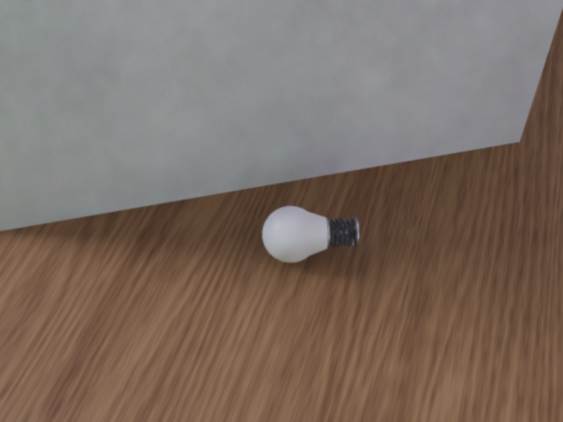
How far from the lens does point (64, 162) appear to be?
0.298 metres

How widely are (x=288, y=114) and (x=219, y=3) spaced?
0.194 feet

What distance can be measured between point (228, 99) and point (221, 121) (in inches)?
0.41

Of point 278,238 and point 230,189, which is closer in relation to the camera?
point 278,238

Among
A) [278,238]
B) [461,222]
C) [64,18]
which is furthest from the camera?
[461,222]

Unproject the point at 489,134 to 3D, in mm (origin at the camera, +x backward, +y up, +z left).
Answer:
(-350, 33, -91)

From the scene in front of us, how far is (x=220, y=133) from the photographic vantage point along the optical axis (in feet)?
1.011

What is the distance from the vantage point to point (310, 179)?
1.110 ft

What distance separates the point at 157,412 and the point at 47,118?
0.358 ft

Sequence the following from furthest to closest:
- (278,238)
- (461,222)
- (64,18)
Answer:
(461,222), (278,238), (64,18)

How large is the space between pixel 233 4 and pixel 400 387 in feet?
0.462

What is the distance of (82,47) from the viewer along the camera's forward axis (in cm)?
26.5

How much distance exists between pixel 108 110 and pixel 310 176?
93 millimetres

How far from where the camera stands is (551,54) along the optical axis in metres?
0.405

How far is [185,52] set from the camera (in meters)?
0.277

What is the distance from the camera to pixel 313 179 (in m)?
0.338

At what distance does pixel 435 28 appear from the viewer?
0.299 m

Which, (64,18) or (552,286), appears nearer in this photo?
(64,18)

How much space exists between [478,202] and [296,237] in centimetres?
8.7

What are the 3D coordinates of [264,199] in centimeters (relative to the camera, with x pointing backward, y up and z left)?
(-33.0, 0.5, 0.7)

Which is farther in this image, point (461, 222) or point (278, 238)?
point (461, 222)

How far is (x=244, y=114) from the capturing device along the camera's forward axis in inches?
11.99

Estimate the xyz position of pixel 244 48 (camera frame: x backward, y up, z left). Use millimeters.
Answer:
(-283, 57, 13)
